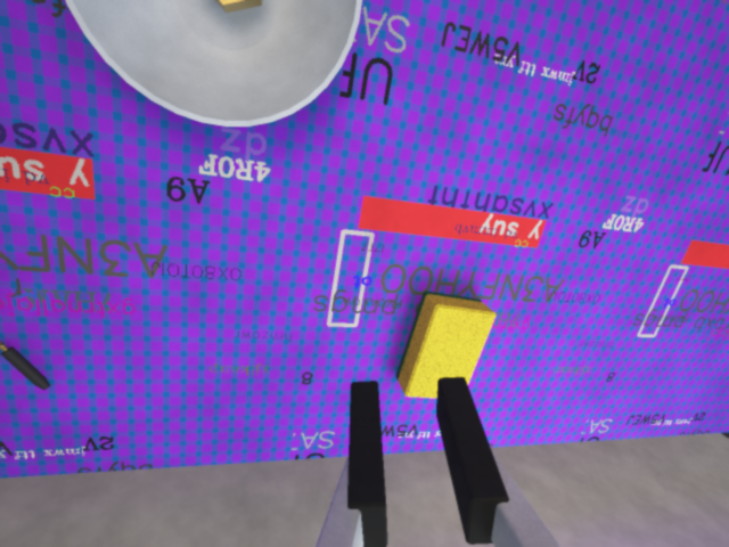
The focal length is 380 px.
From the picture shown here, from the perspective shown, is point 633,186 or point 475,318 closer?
point 475,318

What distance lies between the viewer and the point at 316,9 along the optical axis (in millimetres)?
238

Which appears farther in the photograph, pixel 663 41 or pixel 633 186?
pixel 633 186

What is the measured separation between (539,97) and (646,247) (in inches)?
8.18

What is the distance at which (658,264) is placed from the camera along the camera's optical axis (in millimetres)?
409

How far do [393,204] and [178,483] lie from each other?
1.449 ft

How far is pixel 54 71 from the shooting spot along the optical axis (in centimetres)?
23.1

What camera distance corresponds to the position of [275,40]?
24.8 centimetres

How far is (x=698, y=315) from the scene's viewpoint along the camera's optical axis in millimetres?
455

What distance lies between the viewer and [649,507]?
0.573m

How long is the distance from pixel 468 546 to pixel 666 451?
0.484 m

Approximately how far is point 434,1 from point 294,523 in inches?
21.21

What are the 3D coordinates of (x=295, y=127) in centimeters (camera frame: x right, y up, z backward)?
(-4.9, 10.4, -27.5)

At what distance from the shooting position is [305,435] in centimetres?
38.2

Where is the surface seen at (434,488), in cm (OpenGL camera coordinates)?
(9.8, -30.1, -54.0)

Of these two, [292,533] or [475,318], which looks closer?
[475,318]

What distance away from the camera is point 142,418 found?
33.3cm
